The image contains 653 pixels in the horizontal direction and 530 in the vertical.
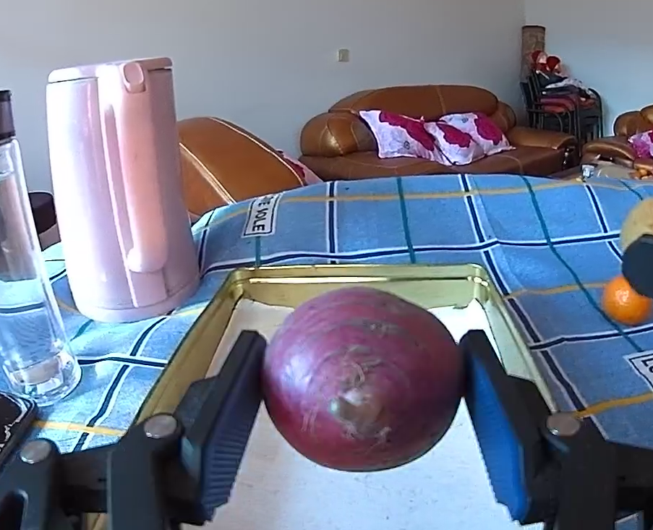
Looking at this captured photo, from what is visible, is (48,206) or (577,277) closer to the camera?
(577,277)

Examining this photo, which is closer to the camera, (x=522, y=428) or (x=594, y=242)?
(x=522, y=428)

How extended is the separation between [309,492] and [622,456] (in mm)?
166

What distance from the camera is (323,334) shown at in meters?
0.098

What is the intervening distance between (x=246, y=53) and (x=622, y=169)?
252.3cm

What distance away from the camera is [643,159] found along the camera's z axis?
262.5 cm

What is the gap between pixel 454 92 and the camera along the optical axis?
315.8 cm

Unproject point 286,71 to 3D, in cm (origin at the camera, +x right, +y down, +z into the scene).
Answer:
(-26.8, -122.0, 260.6)

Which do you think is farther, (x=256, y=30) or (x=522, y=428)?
(x=256, y=30)

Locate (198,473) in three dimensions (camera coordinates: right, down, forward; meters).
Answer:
(-0.024, 0.038, 0.072)

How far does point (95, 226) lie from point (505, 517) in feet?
1.168

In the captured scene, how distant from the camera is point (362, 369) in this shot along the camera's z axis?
91 millimetres

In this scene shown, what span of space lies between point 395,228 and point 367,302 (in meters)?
0.360

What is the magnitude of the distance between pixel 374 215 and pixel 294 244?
3.59 inches

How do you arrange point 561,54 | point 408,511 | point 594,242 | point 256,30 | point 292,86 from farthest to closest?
1. point 561,54
2. point 292,86
3. point 256,30
4. point 594,242
5. point 408,511

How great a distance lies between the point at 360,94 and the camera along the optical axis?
285.0 centimetres

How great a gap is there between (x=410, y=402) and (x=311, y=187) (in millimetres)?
432

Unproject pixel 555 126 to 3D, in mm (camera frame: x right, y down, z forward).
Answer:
(2093, -1249, 3510)

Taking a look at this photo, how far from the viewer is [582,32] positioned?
3.416 meters

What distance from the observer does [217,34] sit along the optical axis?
2265 millimetres

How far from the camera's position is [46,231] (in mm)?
1598

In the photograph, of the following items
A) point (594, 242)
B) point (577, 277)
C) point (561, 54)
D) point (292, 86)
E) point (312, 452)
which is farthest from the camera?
point (561, 54)

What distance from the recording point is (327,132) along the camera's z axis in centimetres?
262.1
